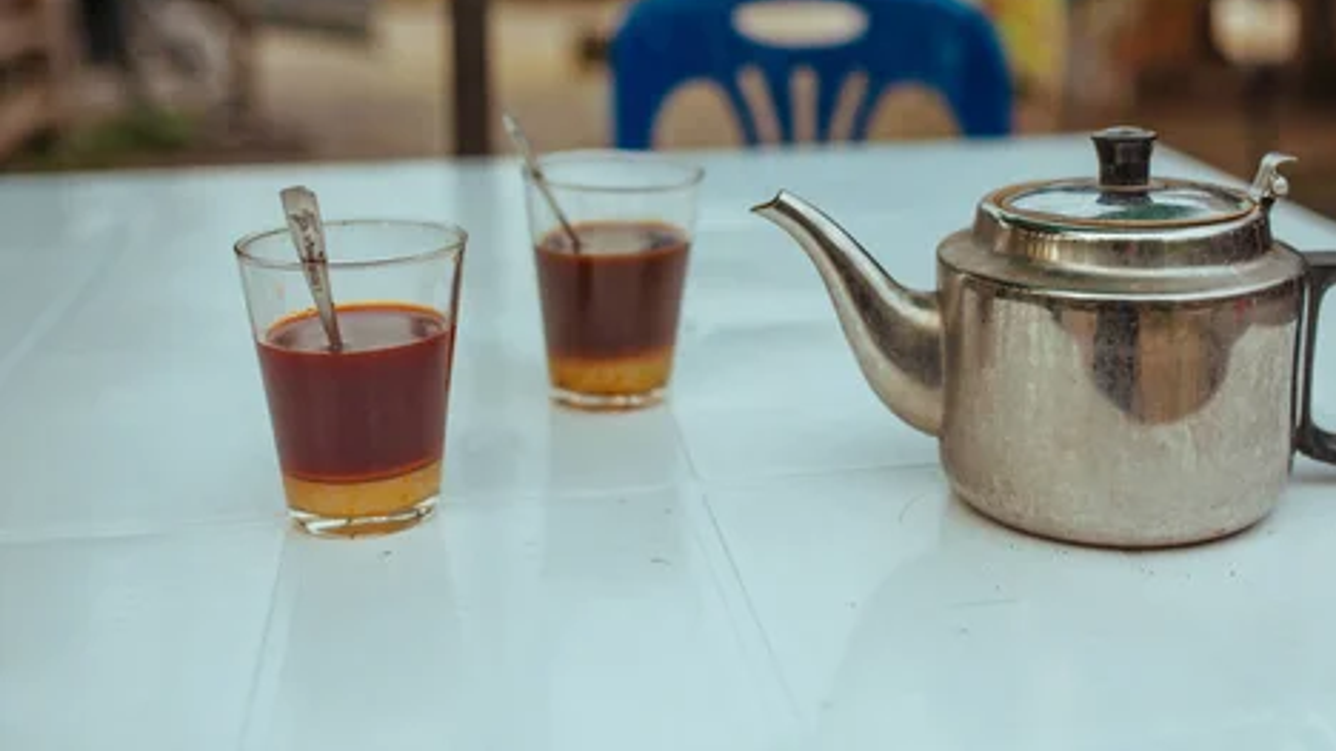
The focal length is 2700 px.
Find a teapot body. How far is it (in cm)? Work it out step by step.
Location: (1120, 404)
Endpoints: (946, 406), (1294, 404)
Apparent size = sqrt((1294 - 946)^2 + (406 - 404)^2) = 348 px
True size ≈ 11.7 cm
Depth = focal length * true size / apparent size = 2700 * 11.7 / 348 = 90.8 cm
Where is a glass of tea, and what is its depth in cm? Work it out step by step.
Location: (358, 381)
Endpoints: (358, 221), (358, 535)
Apparent size = 535 - 221 = 314 px
True size ≈ 10.9 cm
Depth = focal length * true size / apparent size = 2700 * 10.9 / 314 = 93.7 cm
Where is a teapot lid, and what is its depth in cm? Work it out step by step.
Location: (1126, 218)
Endpoints: (974, 229), (1286, 189)
Apparent size = sqrt((1286 - 974)^2 + (229 - 189)^2) = 315 px
True size ≈ 10.7 cm
Depth = focal length * true size / apparent size = 2700 * 10.7 / 315 = 91.7 cm
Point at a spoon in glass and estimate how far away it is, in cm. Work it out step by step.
Location: (312, 258)
Endpoints: (295, 187), (338, 349)
Apparent size = sqrt((338 - 295)^2 + (349 - 187)^2) = 168 px
True size ≈ 5.8 cm
Depth = focal length * true size / apparent size = 2700 * 5.8 / 168 = 93.2 cm
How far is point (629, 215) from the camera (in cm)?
111.5
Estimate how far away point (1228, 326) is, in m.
0.901
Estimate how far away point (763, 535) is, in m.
0.938
